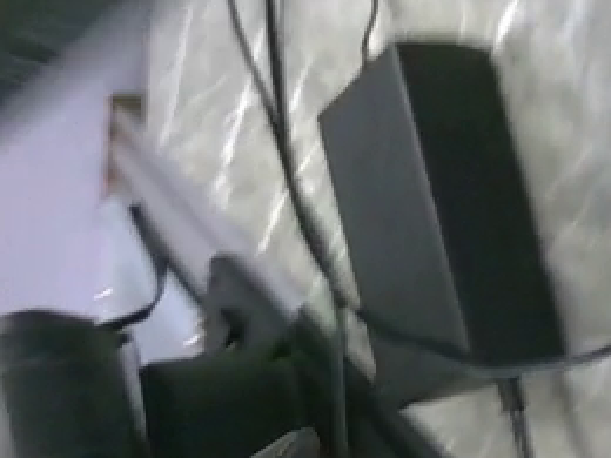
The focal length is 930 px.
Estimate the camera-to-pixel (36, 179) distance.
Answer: 654 millimetres.
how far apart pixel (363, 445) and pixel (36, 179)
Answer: 360 millimetres.
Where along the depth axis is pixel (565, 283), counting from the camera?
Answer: 271 millimetres.
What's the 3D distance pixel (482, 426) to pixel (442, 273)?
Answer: 73 millimetres.
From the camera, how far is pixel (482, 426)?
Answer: 311 millimetres.
